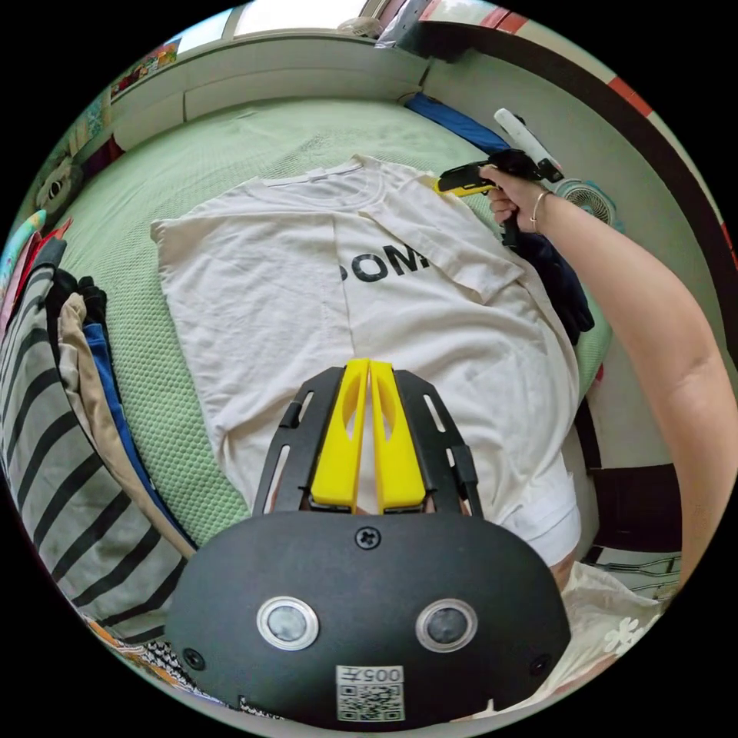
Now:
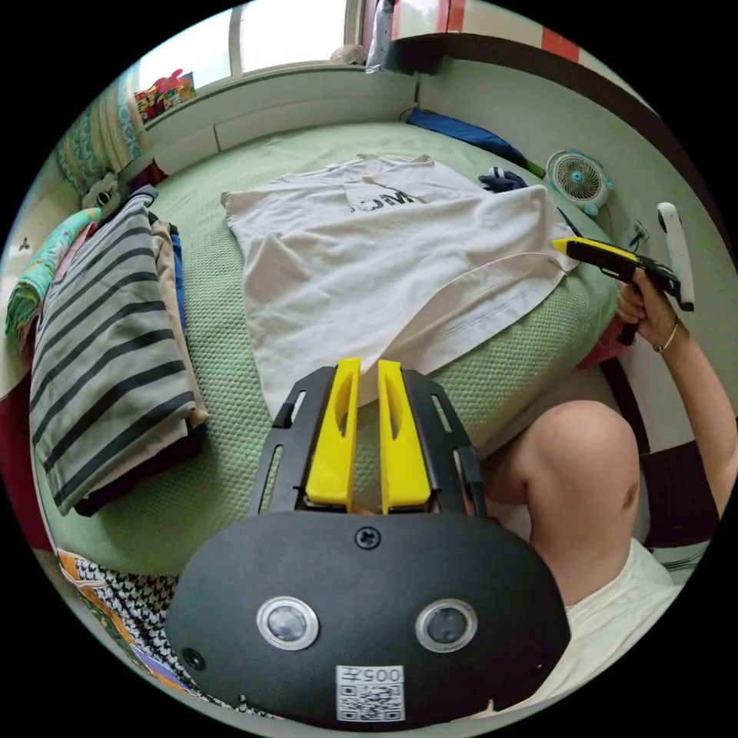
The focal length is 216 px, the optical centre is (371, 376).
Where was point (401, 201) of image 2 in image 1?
[411, 261]
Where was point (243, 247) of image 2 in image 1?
[188, 353]
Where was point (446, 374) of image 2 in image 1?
hidden
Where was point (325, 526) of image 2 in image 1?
on the gripper
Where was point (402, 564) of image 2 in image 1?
on the gripper
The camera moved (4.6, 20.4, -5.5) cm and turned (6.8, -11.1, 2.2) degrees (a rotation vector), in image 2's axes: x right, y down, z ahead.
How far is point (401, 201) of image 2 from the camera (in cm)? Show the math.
Same point in image 1: (411, 261)
Lens distortion: too large to triangulate
Depth ≈ 33.1 cm
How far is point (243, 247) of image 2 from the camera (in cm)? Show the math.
Same point in image 1: (188, 353)
Lens distortion: too large to triangulate
Depth ≈ 26.2 cm
